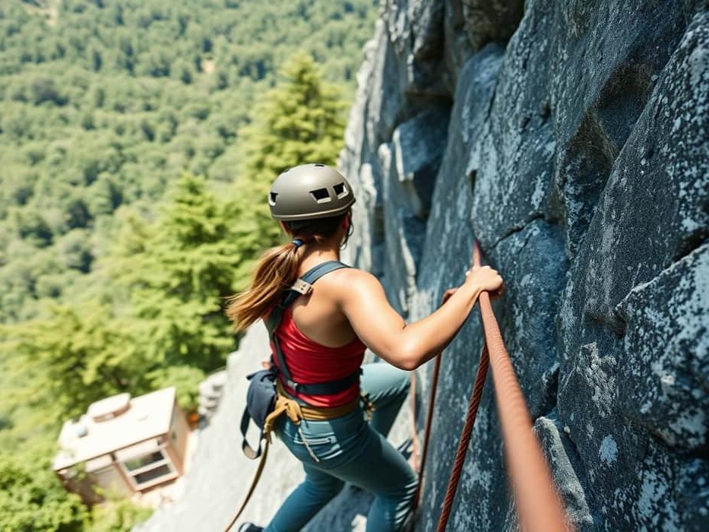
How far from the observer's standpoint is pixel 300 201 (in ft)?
8.92

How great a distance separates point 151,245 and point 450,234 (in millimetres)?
20215

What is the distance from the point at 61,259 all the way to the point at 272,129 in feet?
230

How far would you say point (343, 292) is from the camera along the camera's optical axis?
2.21 meters

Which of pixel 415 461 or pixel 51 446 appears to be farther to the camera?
pixel 51 446

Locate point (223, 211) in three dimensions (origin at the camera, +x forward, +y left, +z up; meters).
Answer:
(18.91, 5.14, 2.14)

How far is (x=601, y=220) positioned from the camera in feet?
6.71

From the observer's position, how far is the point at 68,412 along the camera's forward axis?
753 inches

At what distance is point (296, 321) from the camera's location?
2.55 metres

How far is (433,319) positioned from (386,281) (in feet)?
21.1

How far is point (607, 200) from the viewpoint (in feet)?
6.58

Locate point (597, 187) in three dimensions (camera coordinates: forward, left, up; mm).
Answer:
(2406, -1256, 407)

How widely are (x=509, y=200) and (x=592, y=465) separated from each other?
1781 mm

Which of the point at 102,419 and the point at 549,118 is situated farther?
the point at 102,419

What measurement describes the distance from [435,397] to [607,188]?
2296 millimetres

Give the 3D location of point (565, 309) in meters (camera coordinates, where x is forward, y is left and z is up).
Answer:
(2.31, -1.04, -0.21)

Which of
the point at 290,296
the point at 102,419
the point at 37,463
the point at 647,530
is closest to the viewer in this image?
the point at 647,530

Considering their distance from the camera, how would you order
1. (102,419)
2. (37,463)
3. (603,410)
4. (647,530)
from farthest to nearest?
(102,419), (37,463), (603,410), (647,530)

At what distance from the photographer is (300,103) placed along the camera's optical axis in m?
22.2

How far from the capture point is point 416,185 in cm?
633

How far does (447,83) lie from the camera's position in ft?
20.2

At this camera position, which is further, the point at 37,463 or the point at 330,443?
the point at 37,463

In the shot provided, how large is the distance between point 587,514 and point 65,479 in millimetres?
15809
